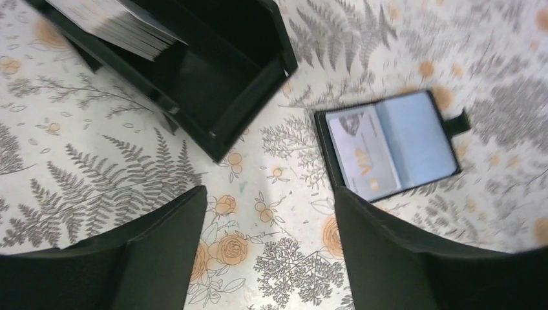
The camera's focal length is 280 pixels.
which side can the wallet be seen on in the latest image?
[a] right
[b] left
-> [a] right
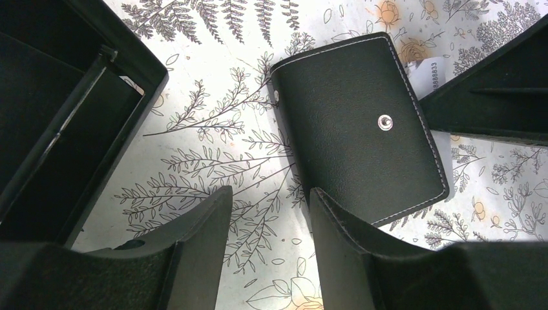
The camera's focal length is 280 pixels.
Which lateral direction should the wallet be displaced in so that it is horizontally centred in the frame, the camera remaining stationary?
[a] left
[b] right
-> [a] left
